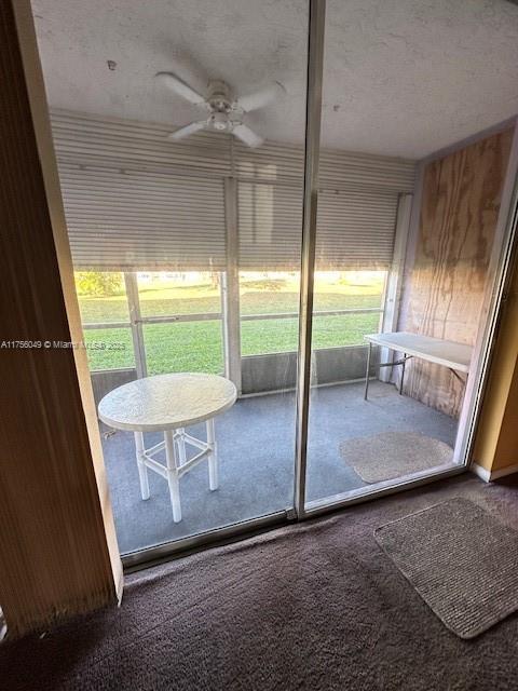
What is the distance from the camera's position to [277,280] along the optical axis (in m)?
2.05

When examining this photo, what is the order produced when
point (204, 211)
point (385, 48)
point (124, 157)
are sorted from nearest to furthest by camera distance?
point (385, 48) → point (124, 157) → point (204, 211)

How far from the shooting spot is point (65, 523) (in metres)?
1.00

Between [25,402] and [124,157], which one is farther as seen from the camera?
[124,157]

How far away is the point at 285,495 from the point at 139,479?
915 mm

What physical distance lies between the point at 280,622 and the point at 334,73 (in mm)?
2758

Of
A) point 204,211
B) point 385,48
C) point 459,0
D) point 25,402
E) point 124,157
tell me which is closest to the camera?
point 25,402

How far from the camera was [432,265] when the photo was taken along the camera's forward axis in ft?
8.50

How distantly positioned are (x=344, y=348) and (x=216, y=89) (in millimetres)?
1972

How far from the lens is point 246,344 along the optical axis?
7.57ft

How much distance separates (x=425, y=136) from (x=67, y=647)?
12.2 feet

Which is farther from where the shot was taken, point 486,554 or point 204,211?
point 204,211

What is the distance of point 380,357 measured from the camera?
2.71 meters

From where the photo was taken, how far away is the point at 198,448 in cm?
198

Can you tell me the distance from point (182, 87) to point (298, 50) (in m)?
0.67

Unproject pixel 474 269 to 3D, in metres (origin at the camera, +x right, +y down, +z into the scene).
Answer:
(1.85, -0.65, 2.35)

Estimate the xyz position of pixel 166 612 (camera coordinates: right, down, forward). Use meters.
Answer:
(-0.38, 1.09, 1.12)

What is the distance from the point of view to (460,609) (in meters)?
1.11

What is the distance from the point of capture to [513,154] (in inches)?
62.9

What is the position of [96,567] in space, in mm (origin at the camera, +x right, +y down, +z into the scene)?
(-644, 879, 1087)

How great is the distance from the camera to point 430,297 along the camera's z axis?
2619 mm

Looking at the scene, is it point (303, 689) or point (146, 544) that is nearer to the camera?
point (303, 689)

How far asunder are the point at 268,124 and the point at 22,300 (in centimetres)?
205
